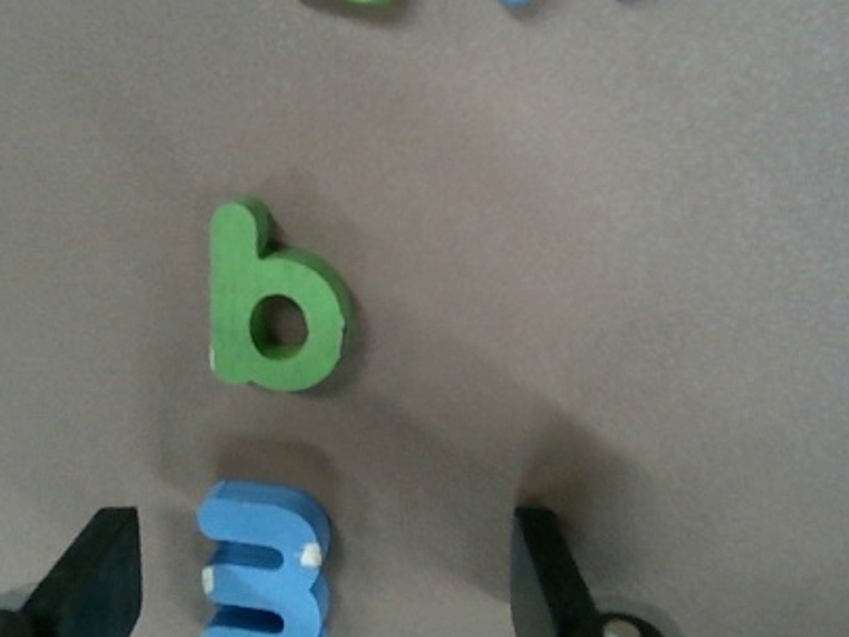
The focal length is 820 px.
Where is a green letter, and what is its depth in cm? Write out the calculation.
Pixel: (249, 274)
Edge pixels: (211, 294), (347, 294)
Apparent size = 347 - 211 = 136 px
True size ≈ 2.4 cm
Depth = focal length × true size / apparent size = 820 × 2.4 / 136 = 14.5 cm
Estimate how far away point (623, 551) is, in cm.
14.7
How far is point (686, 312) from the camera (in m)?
0.135
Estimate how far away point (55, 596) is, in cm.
12.2
